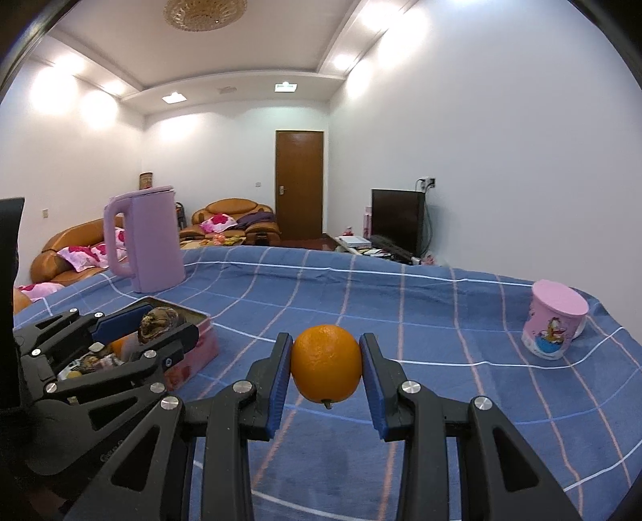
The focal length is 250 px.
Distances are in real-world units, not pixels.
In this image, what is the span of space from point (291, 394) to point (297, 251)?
305mm

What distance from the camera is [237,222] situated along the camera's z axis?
337.7 cm

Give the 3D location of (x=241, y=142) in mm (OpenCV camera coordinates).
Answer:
(-1448, -2349, 3696)

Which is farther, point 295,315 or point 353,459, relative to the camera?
point 295,315

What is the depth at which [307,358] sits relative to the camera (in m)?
0.102

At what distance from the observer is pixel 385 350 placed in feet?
0.925

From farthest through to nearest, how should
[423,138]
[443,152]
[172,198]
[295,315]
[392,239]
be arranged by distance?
[392,239] > [423,138] > [443,152] > [172,198] > [295,315]

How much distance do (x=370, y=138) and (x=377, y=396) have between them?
9.096 feet

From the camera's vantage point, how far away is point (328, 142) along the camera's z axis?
13.224ft

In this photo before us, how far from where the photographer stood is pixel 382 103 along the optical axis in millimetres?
1962

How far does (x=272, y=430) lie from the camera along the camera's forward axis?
2.51 inches

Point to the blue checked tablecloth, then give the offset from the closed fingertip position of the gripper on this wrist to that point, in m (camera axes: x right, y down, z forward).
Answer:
[401,304], offset (0.120, 0.009, 0.241)

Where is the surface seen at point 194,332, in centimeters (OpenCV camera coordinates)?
(-8.8, 3.9, 14.8)

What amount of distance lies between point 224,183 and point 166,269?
4.011 metres

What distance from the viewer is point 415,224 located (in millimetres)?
1528

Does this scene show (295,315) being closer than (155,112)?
Yes

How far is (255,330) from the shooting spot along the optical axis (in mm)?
322

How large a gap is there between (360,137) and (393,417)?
3.102 meters
